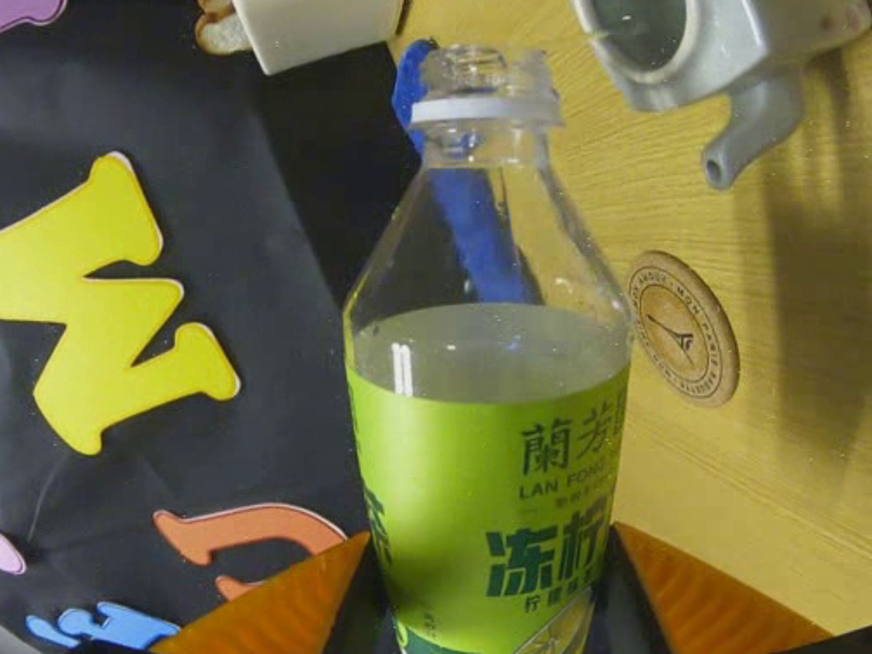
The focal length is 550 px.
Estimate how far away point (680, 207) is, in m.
0.258
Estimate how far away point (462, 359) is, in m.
0.091
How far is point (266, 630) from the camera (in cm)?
8.7
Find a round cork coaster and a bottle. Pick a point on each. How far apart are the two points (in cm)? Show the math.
Round cork coaster: pixel (680, 318), depth: about 29.4 cm
Bottle: pixel (488, 313), depth: about 9.3 cm
Difference across the image: about 10.8 cm
Depth difference = 29.4 - 9.3 = 20.1 cm
Total distance = sqrt(difference across the image^2 + depth difference^2) = sqrt(10.8^2 + 20.1^2) = 22.8 cm
